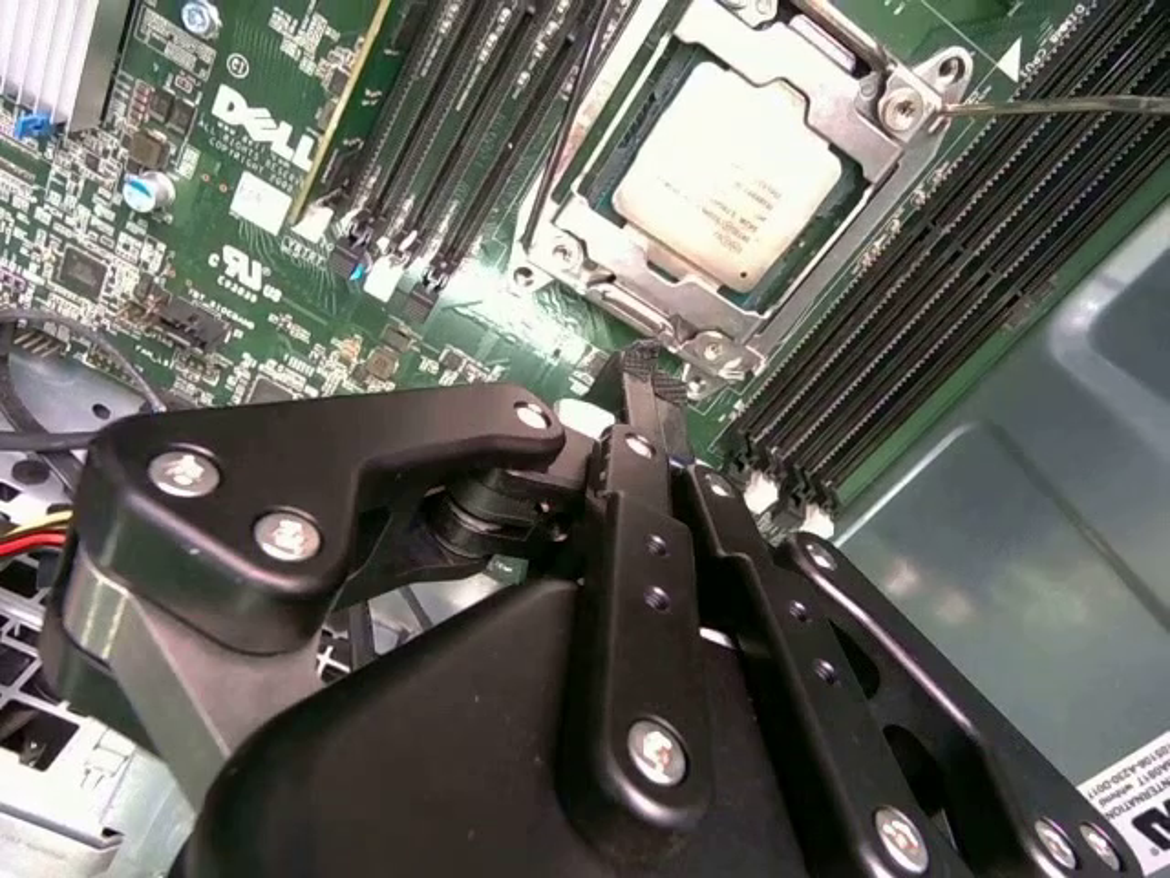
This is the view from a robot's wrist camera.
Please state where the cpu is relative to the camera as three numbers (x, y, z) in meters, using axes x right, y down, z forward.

(0.034, -0.060, 0.167)

